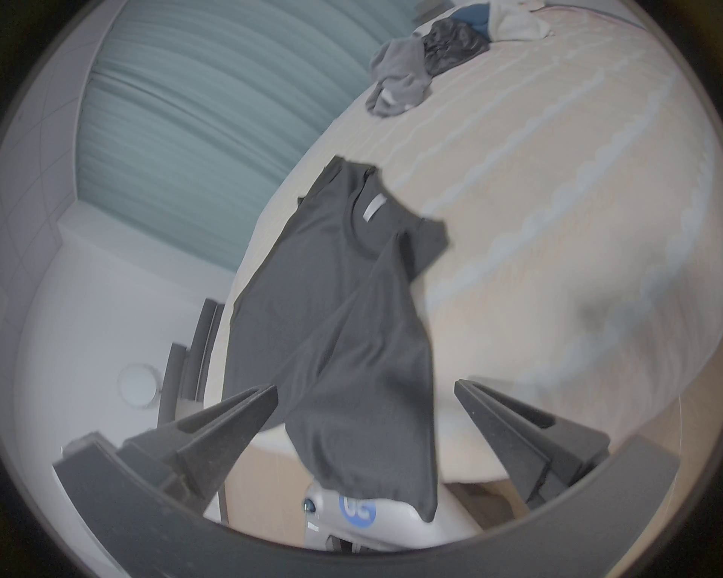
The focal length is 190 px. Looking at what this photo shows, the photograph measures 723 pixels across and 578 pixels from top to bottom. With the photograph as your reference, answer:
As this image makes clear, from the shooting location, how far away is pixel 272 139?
1.182m

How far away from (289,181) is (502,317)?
116.1cm

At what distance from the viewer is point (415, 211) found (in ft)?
0.580

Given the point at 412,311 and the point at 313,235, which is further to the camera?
the point at 313,235

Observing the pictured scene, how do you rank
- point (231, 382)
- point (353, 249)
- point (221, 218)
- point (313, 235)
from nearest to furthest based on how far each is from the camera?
point (353, 249)
point (313, 235)
point (231, 382)
point (221, 218)

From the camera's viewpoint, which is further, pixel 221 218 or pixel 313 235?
pixel 221 218

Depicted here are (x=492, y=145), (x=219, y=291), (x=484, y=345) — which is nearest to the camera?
(x=484, y=345)

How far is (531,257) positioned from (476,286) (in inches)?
1.53

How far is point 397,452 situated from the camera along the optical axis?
97mm

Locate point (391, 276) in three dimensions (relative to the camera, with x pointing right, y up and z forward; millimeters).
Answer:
(26, 10, 162)

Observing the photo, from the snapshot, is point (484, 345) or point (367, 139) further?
point (367, 139)

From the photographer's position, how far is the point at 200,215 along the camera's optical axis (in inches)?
63.52

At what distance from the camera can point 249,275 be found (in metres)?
0.646

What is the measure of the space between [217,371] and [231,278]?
7.154 feet

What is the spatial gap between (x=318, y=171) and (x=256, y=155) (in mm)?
1248

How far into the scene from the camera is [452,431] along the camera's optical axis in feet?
0.294

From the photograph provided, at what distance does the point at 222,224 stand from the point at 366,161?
6.977 ft

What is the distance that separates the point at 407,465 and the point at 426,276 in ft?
0.423

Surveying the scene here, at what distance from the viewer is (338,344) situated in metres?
0.181

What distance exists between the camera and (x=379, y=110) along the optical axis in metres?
0.317

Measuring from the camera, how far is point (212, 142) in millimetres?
1084

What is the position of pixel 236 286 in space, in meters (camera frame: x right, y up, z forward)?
(-0.585, 0.009, 0.825)

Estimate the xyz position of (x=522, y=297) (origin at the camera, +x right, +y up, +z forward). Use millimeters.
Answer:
(91, -5, 90)
